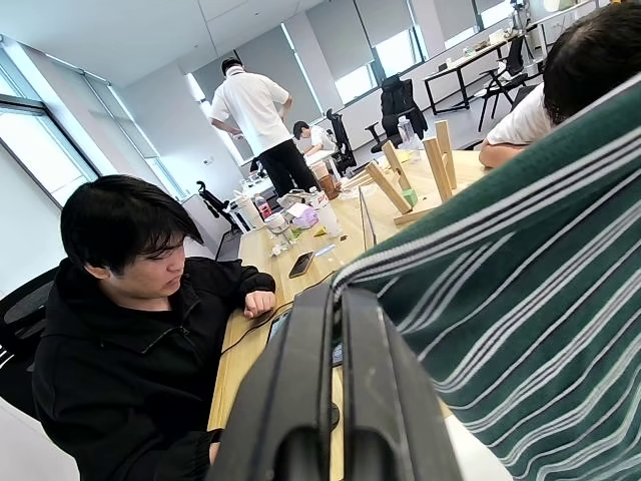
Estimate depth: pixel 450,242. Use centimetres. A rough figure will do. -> 9
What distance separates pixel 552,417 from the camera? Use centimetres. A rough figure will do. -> 15
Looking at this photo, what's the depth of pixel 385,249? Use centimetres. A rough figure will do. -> 10
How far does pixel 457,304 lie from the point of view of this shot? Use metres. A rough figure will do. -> 0.12
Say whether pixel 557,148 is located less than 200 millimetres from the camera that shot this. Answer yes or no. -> Yes.
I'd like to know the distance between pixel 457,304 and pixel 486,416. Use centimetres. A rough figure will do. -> 8
